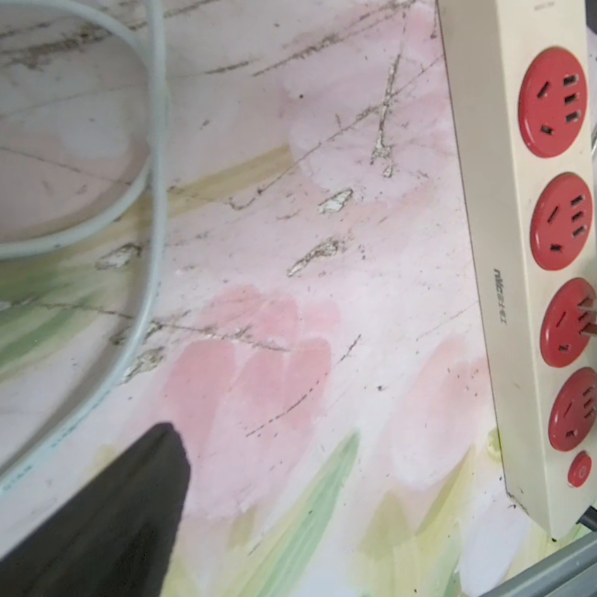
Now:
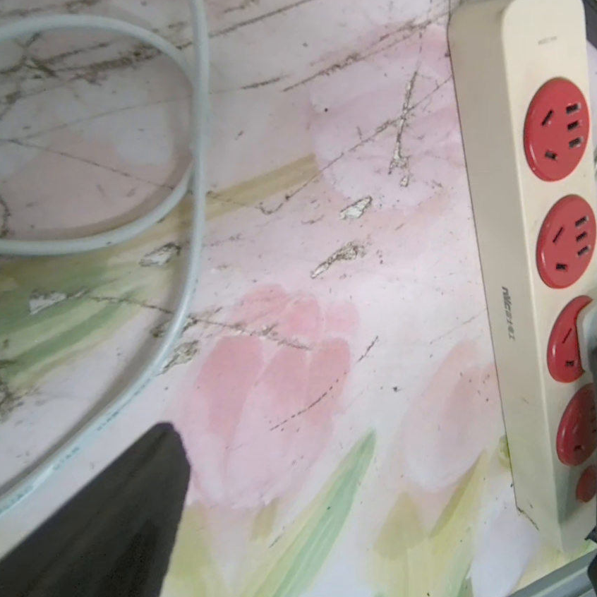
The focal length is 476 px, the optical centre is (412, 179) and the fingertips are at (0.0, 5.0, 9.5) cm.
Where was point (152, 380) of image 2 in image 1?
[113, 390]
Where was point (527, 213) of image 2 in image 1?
[521, 191]
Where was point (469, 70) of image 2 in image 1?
[460, 39]
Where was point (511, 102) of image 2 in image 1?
[506, 72]
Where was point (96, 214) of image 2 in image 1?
[42, 214]
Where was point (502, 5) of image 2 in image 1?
out of view
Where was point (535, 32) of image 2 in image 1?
out of view
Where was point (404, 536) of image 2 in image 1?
[390, 535]
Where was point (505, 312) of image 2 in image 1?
[497, 296]
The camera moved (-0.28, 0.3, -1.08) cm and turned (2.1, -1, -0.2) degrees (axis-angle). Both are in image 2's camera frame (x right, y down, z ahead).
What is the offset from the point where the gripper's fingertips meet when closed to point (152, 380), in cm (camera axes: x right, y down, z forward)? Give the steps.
Same point in image 1: (113, 390)
Lens distortion: small
Without the rotation = (113, 390) rotated by (-2.1, 1, 0.2) degrees = (119, 408)
Disparity in x = 119 − 152 = -33 px
Pixels from centre = 119 − 412 = -293 px
Depth = (focal length × move right − pixels from centre × move ahead) ÷ disparity = (476 × (-0.28) − (-293) × (-1.08)) ÷ (-33) = (-133.28 − 316.44) ÷ (-33) = -449.72 ÷ (-33) = 13.6 cm
Right of the camera ≈ -7.4 cm
Down from the camera ≈ 5.4 cm
From the fingertips = (right, down, depth) − fingertips = (-7.4, 5.4, 13.6) − (0.0, 5.0, 9.5) = (-7.4, 0.4, 4.1) cm
Between the fingers? no
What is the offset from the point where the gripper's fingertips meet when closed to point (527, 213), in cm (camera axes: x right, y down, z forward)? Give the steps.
Same point in image 1: (521, 191)
Lens distortion: small
Without the rotation = (521, 191) rotated by (-2.1, 1, 0.2) degrees = (530, 209)
Disparity in y = 209 − 213 = -4 px, too small to triangulate
Depth ≈ 18.5 cm
Right of the camera = (x − centre x) × depth ÷ focal length = (527 − 412) × 18.5 ÷ 476 = 4.5 cm
Down from the camera = (y − centre y) × depth ÷ focal length = (213 − 179) × 18.5 ÷ 476 = 1.3 cm
From the fingertips = (right, down, depth) − fingertips = (4.5, 1.3, 18.5) − (0.0, 5.0, 9.5) = (4.5, -3.7, 9.0) cm
Between the fingers? no
